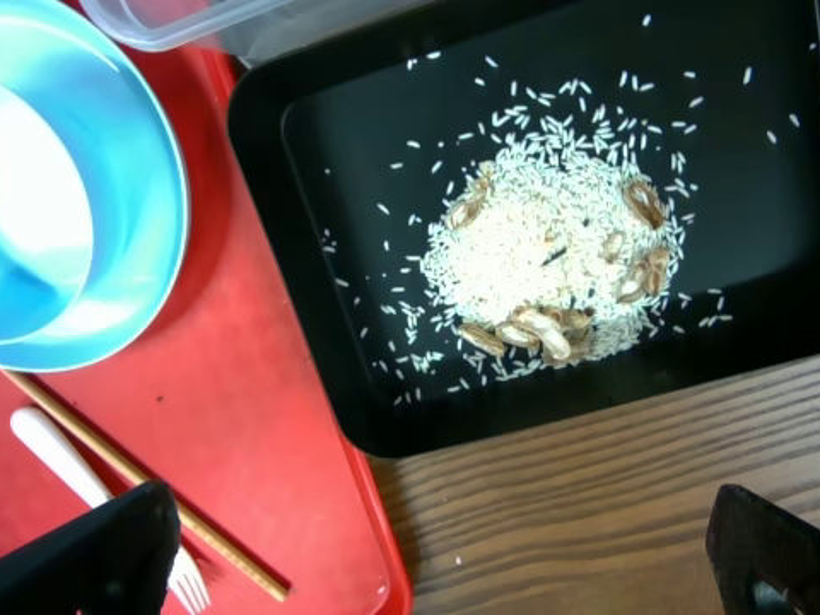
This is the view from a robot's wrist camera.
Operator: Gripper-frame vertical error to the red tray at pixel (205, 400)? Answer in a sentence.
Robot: The up/down move of the end effector in its own frame that lines it up with the red tray at pixel (205, 400) is 105 mm down.
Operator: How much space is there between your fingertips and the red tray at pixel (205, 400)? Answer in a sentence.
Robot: The fingertips are 252 mm from the red tray at pixel (205, 400).
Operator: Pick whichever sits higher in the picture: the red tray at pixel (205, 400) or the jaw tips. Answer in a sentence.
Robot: In the picture, the red tray at pixel (205, 400) appears higher than the jaw tips.
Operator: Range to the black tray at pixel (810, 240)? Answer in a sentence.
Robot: Its depth is about 268 mm.
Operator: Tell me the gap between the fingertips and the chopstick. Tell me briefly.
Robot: My estimate: 305 mm.
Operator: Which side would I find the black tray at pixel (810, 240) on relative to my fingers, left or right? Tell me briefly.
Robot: Should be right.
